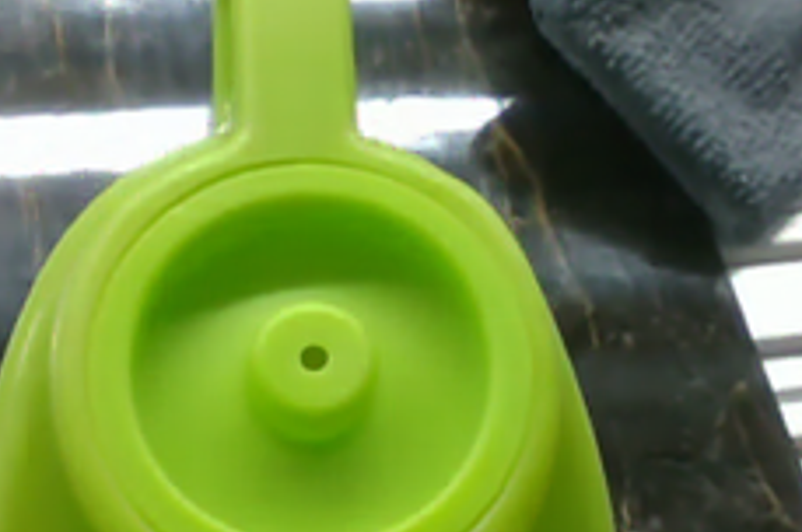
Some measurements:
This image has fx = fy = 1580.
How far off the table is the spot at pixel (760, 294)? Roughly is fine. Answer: 0 centimetres
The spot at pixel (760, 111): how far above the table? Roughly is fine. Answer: 3 centimetres
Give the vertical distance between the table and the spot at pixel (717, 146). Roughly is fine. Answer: 4 centimetres
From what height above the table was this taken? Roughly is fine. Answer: 51 centimetres
